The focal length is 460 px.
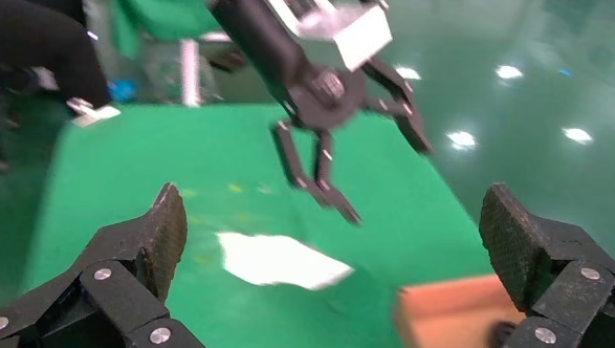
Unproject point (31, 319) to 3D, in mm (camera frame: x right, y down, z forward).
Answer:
(-53, 28, 87)

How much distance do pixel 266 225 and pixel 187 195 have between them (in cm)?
12.8

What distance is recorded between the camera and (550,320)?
84mm

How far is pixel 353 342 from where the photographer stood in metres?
0.514

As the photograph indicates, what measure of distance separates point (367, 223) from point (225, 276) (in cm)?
21.9

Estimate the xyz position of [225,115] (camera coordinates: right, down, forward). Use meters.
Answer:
(-0.151, -0.108, 0.842)

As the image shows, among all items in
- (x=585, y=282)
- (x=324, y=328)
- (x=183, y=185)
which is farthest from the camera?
(x=183, y=185)

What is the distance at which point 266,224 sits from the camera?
635mm

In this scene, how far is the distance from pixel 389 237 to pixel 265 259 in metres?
0.179

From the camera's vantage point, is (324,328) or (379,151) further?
(379,151)

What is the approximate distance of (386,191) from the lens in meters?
0.725

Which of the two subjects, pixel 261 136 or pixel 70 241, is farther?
pixel 261 136

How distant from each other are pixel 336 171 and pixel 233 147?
178mm

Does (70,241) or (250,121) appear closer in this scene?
(70,241)

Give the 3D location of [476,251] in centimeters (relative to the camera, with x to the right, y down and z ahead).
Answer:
(23.7, 10.8, 64.6)

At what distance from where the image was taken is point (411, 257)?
0.623 meters

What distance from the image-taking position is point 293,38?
1.161 ft

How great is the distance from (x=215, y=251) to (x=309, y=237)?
0.419 feet

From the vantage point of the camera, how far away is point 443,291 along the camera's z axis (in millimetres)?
511

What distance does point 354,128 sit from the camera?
859 mm

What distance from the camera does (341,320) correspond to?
1.752ft

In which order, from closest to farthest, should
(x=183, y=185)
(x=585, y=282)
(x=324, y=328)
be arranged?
1. (x=585, y=282)
2. (x=324, y=328)
3. (x=183, y=185)
